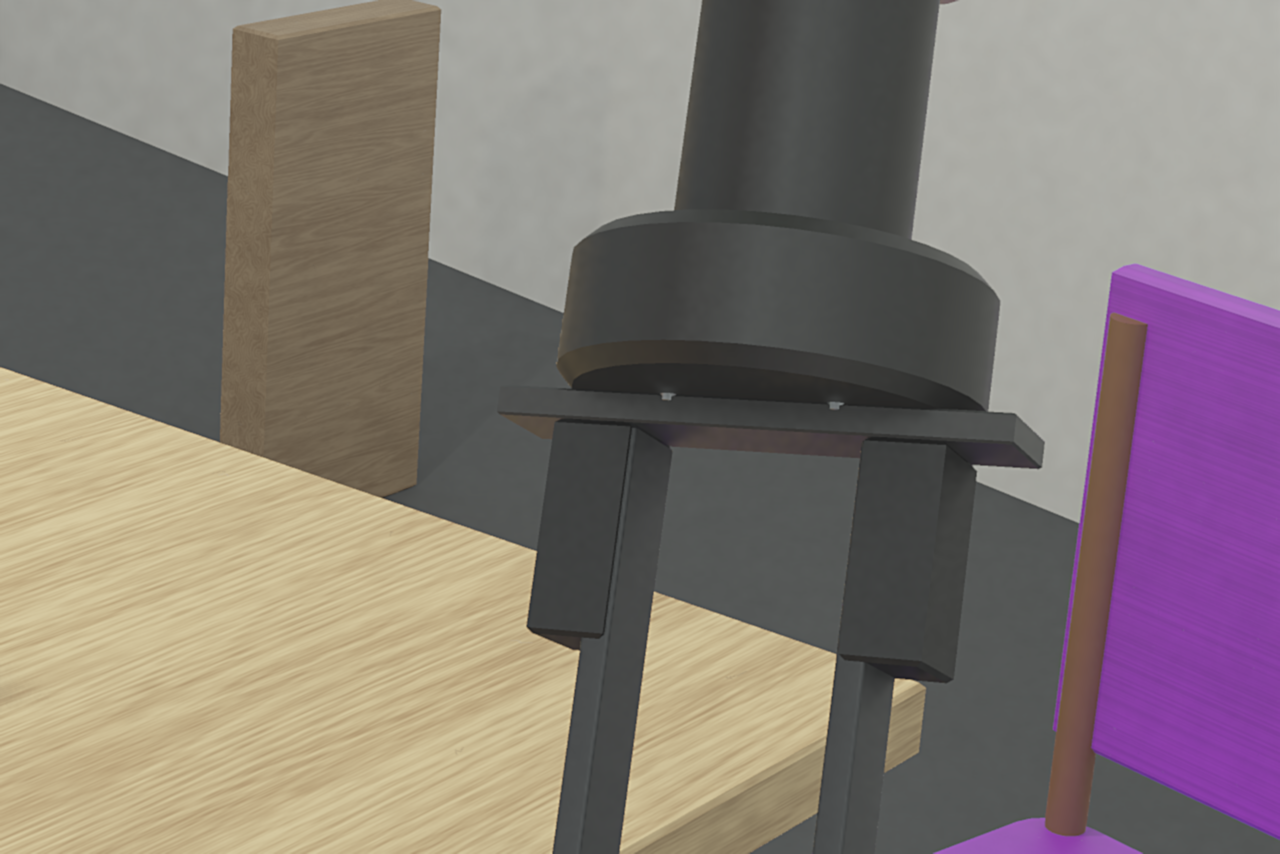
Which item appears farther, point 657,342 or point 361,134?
point 361,134

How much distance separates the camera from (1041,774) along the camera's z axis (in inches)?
127.49

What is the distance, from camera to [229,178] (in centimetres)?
357.8

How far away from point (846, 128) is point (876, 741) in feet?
0.381

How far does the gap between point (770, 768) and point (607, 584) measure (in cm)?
47.2

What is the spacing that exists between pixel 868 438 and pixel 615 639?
63 millimetres

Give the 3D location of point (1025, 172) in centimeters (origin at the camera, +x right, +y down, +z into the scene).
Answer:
(49.2, -32.5, 393.2)

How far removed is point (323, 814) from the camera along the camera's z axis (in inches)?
39.12

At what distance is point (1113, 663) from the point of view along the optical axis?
2.019 m

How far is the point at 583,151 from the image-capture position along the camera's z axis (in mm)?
4567

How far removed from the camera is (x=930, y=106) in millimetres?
4035

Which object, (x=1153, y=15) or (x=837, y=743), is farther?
(x=1153, y=15)

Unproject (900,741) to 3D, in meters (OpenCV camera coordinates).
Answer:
(0.095, 0.115, 1.124)

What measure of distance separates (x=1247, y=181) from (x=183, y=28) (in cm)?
224.8

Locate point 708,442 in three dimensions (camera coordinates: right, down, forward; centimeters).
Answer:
(1.3, 0.3, 60.7)

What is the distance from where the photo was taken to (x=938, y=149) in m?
4.037

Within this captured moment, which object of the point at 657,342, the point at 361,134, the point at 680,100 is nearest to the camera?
the point at 657,342

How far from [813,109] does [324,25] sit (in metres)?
3.023

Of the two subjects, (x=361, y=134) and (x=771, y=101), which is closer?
(x=771, y=101)

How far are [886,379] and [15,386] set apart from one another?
2.832ft

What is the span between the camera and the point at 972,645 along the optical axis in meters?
3.555

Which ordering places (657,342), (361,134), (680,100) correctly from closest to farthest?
(657,342)
(361,134)
(680,100)

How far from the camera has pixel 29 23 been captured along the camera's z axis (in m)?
5.666
